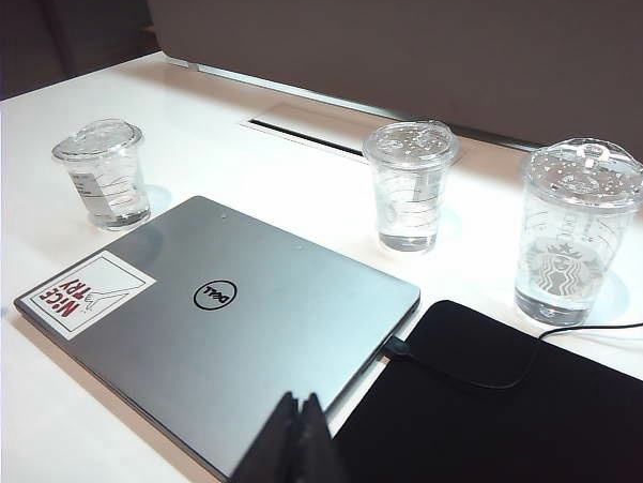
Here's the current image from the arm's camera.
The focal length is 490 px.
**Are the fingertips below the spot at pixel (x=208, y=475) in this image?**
No.

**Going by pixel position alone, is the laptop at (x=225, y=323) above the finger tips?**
Yes.

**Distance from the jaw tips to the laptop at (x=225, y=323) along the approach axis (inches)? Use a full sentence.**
Measured along the approach axis, the fingertips are short of the laptop at (x=225, y=323) by 10.2 in.

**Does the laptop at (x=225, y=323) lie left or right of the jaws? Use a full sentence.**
Measured against the claw, the laptop at (x=225, y=323) lies left.

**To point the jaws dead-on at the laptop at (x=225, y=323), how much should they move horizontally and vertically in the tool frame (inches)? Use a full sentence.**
The alignment correction needed for the laptop at (x=225, y=323) in the gripper's own frame is 4.2 in left and 8.7 in down.

